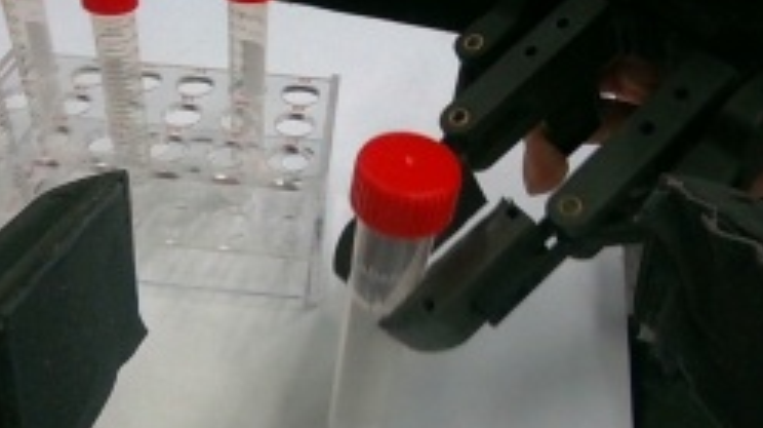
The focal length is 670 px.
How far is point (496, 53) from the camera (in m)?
0.173
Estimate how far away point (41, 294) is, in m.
0.076
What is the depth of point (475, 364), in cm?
28.0
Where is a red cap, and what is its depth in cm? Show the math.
Position in the image: (404, 167)
Edge pixels: (356, 177), (456, 193)
Size in pixels = √((456 - 356)² + (193 - 177)²) = 101 px
Physical size ≈ 1.9 cm
Distance from the camera = focal length × physical size / size in pixels = 670 × 1.9 / 101 = 12.6 cm
